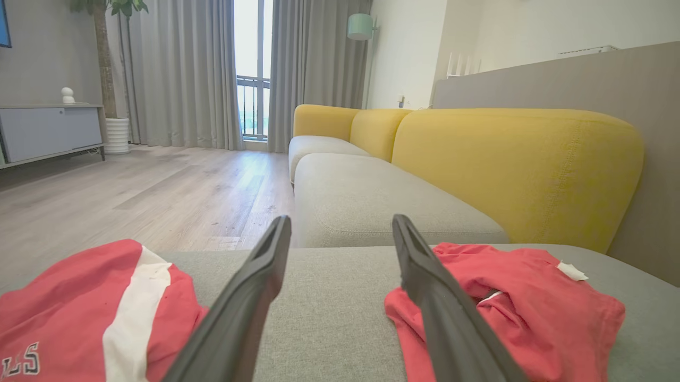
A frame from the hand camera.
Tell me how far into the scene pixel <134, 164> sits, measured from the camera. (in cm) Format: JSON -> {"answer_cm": 228.1}
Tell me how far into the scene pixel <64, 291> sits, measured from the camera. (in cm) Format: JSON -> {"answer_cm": 23.9}
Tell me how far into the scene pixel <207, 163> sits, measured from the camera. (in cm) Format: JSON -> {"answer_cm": 261.0}
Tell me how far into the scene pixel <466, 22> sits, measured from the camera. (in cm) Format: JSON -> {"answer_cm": 170.5}
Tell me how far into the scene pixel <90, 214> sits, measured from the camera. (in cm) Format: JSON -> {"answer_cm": 128.3}
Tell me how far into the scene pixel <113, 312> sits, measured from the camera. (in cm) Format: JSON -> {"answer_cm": 22.1}
